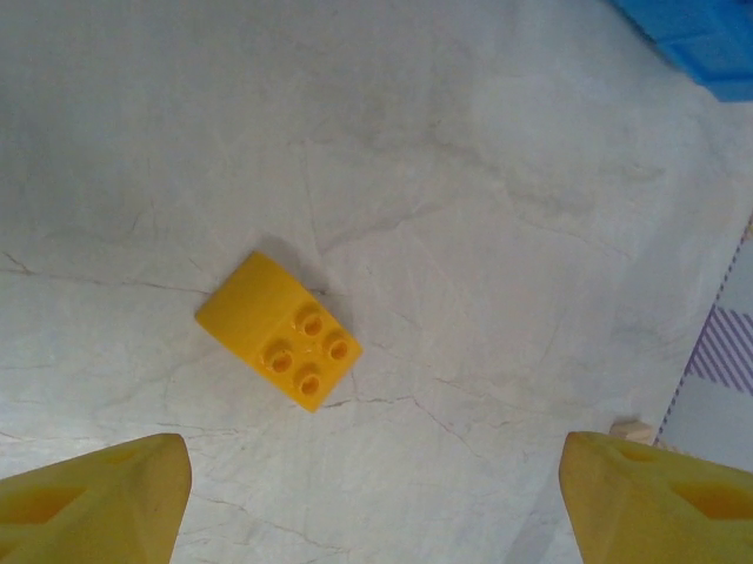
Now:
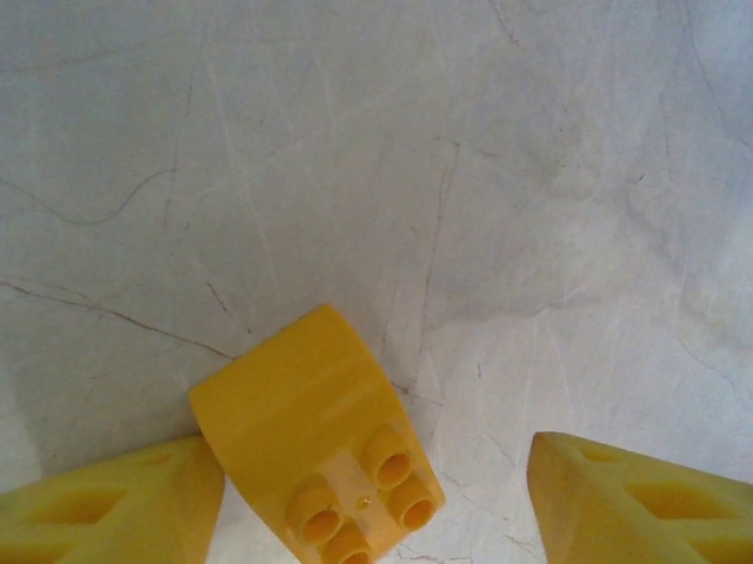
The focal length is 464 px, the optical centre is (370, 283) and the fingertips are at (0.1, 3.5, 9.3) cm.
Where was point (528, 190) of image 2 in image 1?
[360, 154]
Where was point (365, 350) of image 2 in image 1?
[282, 270]
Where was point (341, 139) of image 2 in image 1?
[234, 161]
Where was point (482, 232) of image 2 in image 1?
[338, 186]
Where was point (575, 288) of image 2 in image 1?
[418, 203]
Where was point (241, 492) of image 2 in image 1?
[237, 354]
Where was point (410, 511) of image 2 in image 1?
[333, 349]
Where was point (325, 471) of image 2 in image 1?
[278, 335]
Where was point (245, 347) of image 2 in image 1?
[216, 286]
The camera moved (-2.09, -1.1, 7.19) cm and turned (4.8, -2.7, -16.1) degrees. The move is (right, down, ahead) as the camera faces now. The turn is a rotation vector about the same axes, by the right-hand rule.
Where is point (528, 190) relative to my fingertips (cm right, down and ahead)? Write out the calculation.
Match in image 1: (360, 154)
Lens distortion: small
With the camera's turn undone = (360, 154) rotated by (-4.8, 2.7, 16.1) degrees = (412, 200)
Disparity in x = 412 - 528 = -116 px
Pixels from centre = 412 - 370 = 42 px
Depth = (focal length × move right - pixels from centre × move ahead) / disparity = (464 × (-2.09) - 42 × 7.19) / (-116) = (-969.76 - 301.98) / (-116) = -1271.74 / (-116) = 11.0 cm
Right of the camera = (x - centre x) × depth / focal length = (528 - 370) × 11.0 / 464 = 3.7 cm
Down from the camera = (y - centre y) × depth / focal length = (190 - 283) × 11.0 / 464 = -2.2 cm
From the fingertips = (right, down, depth) - fingertips = (3.7, -2.2, 11.0) - (0.1, 3.5, 9.3) = (3.6, -5.7, 1.7) cm
Is that point where the fingertips would close? no
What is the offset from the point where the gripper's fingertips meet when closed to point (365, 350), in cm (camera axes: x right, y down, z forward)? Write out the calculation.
Match in image 1: (282, 270)
Lens distortion: small
With the camera's turn undone = (282, 270) rotated by (-4.8, 2.7, 16.1) degrees = (306, 288)
Disparity in y = 288 - 350 = -62 px
Pixels from centre = 288 - 283 = 5 px
Depth = (focal length × move down - pixels from centre × move ahead) / disparity = (464 × (-1.1) - 5 × 7.19) / (-62) = (-510.4 - 35.95) / (-62) = -546.35 / (-62) = 8.8 cm
Right of the camera = (x - centre x) × depth / focal length = (365 - 370) × 8.8 / 464 = -0.1 cm
Down from the camera = (y - centre y) × depth / focal length = (350 - 283) × 8.8 / 464 = 1.3 cm
From the fingertips = (right, down, depth) - fingertips = (-0.1, 1.3, 8.8) - (0.1, 3.5, 9.3) = (-0.2, -2.2, -0.5) cm
Is that point where the fingertips would close? no
